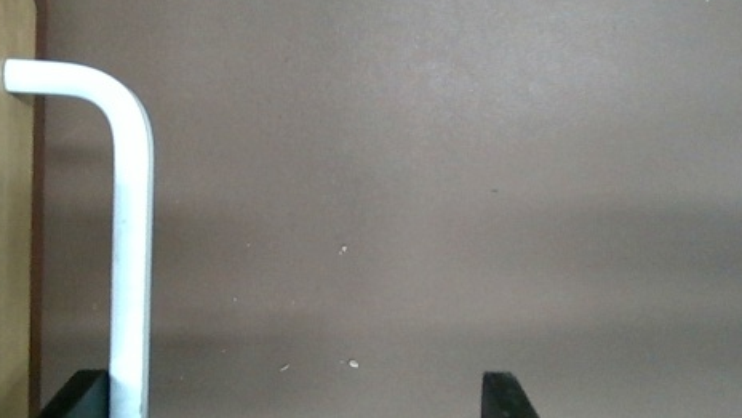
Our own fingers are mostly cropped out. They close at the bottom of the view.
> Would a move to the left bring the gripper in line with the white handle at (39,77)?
Yes.
